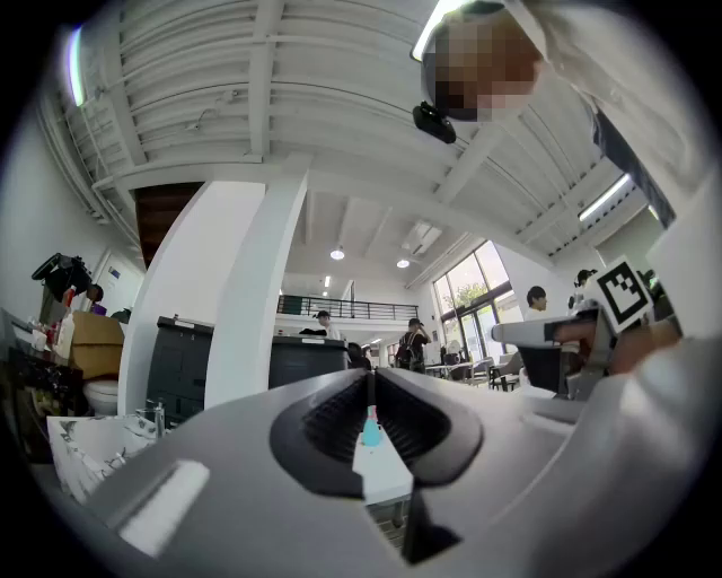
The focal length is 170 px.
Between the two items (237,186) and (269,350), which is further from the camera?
(237,186)

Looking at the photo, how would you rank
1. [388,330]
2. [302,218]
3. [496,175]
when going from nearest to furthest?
[496,175] < [302,218] < [388,330]

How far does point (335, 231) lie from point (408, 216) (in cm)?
286.1

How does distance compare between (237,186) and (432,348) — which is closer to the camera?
(237,186)

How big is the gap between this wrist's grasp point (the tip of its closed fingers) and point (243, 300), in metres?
0.76

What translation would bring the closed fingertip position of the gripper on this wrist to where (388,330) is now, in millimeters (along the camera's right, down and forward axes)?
(1050, 1695, 6673)

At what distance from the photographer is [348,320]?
255.82 inches

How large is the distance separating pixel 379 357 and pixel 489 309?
4.70m

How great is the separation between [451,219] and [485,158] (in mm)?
775

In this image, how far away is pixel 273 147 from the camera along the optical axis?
124.3 centimetres

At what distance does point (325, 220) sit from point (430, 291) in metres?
5.24

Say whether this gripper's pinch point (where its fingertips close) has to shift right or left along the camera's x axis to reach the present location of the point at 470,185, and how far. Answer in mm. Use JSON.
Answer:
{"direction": "right", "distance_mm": 1258}

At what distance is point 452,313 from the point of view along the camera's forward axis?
6031 mm

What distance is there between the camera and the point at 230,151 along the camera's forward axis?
1.07 metres

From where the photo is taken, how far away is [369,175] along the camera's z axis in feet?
4.73

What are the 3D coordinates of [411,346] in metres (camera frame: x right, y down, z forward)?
(0.698, 0.846, 2.333)

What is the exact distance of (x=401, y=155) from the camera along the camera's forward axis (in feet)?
4.56

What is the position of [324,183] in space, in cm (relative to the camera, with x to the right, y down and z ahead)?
(-34.8, -94.6, 139.0)

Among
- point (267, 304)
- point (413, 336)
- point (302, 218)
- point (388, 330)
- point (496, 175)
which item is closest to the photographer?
point (267, 304)

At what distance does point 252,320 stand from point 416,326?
2370 mm

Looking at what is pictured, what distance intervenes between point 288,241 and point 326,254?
6.52 m

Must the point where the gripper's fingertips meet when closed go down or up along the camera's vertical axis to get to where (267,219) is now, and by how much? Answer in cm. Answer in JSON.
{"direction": "up", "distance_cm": 44.8}

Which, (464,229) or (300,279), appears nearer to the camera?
(464,229)

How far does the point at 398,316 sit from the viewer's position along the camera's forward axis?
7150mm

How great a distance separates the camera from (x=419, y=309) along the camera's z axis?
7.47m

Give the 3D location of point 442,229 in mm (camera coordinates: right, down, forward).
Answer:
(2851, -2058, 5577)

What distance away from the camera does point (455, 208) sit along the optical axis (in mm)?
1696
